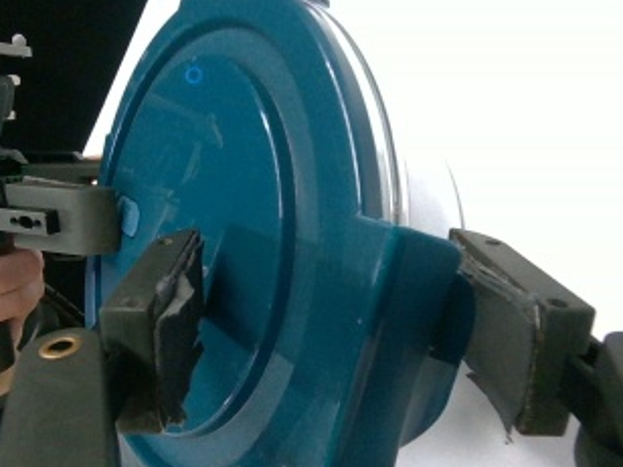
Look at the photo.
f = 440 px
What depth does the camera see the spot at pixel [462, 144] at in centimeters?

16.5 cm.

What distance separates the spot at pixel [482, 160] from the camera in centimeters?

15.8 cm.

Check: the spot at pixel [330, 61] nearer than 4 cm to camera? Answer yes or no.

No.

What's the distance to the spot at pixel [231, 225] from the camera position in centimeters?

9.6 cm.

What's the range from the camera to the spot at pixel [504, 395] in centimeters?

7.5 cm.

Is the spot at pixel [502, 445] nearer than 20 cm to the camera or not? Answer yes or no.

Yes.

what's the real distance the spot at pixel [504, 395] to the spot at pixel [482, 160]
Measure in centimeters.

10.3 cm.

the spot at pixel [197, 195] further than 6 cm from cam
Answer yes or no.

Yes.

